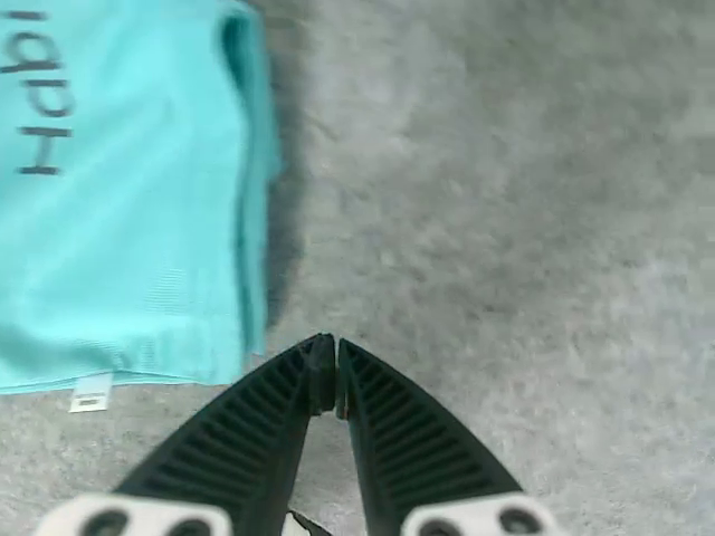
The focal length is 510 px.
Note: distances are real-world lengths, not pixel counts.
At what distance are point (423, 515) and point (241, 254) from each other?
148 millimetres

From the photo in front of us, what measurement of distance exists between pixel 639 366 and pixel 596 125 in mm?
113

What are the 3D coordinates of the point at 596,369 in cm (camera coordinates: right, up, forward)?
(10.8, -4.7, 22.7)

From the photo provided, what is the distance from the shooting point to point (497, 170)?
18.9cm

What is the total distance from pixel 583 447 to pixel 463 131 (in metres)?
0.169

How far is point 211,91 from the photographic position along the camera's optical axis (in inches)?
6.88

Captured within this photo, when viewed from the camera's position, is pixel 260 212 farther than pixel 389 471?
Yes

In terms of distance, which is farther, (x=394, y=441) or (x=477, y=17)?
(x=477, y=17)

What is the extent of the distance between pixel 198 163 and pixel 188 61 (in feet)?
0.114

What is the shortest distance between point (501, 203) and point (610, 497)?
0.177 m

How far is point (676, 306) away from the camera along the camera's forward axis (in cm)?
21.2

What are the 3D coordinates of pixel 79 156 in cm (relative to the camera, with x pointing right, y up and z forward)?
(-10.2, 4.0, 19.0)

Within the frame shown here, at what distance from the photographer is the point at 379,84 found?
0.177m

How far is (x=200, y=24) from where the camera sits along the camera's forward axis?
16.6 centimetres

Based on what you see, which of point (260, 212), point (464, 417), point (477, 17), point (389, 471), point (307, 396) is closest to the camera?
point (389, 471)

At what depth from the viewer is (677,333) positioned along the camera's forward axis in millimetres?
217

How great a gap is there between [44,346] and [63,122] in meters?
0.101

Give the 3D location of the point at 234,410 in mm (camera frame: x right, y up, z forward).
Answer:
(-24, -29, 101)

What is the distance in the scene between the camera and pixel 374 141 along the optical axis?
0.186 meters

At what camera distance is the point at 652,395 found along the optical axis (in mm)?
233

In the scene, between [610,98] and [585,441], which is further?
[585,441]

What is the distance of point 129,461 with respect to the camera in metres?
0.265

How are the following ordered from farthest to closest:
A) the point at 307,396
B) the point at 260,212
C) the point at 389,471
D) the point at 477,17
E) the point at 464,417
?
the point at 464,417 > the point at 260,212 > the point at 477,17 > the point at 307,396 > the point at 389,471
